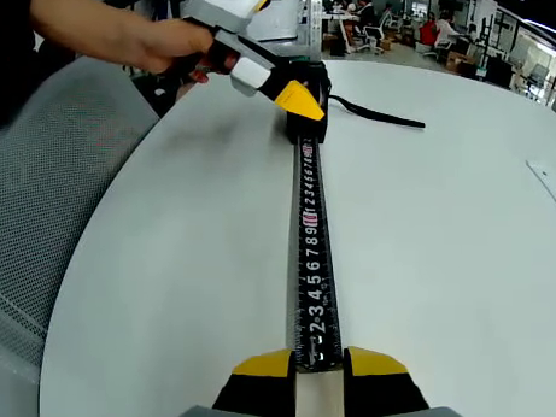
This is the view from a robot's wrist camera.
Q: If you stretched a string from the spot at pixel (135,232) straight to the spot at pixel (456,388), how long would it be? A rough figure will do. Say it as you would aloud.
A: two hundred seventy-six millimetres
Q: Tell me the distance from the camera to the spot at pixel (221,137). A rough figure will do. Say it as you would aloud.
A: three hundred eight millimetres
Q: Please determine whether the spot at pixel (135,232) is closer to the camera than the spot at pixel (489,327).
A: no
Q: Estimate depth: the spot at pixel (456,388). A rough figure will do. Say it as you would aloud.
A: ninety-two millimetres
